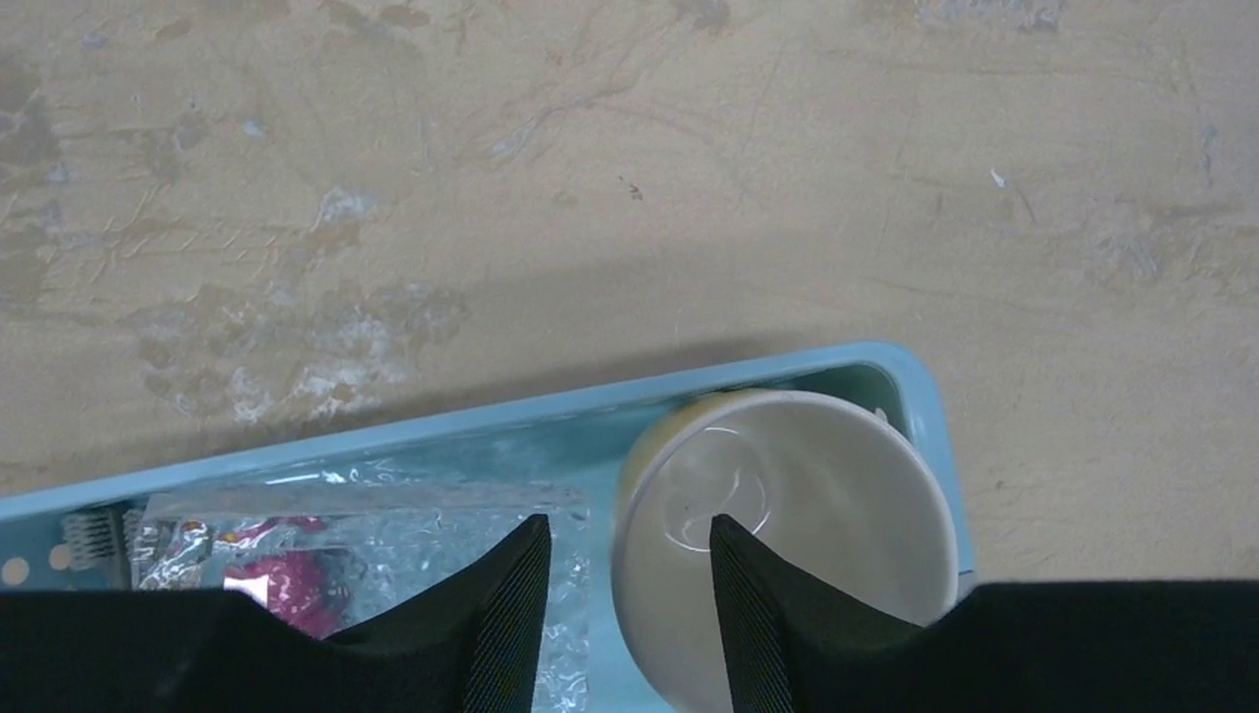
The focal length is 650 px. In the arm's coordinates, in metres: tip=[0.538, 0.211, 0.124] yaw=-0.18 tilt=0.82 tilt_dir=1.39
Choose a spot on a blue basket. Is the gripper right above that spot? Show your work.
Blue basket: pixel (557, 437)
Where the gripper would land: (631, 481)
Gap right in the picture ≈ -0.028 m
Gap up in the picture ≈ 0.017 m
Picture right, in the arm's axes = (cos(yaw), sin(yaw)) = (cos(-0.18), sin(-0.18)) = (0.984, -0.179)
Picture up, in the arm's axes = (-sin(yaw), cos(yaw)) = (0.179, 0.984)
Move = gap right · picture right + gap up · picture up = -0.028 · (0.984, -0.179) + 0.017 · (0.179, 0.984) = (-0.025, 0.022) m
Goal = tip + move = (0.538, 0.211) + (-0.025, 0.022) = (0.513, 0.233) m
Length of the move = √((-0.025)² + 0.022²) = 0.033 m
Lined up (within 0.02 m)? 0.033 ≥ 0.02, so no
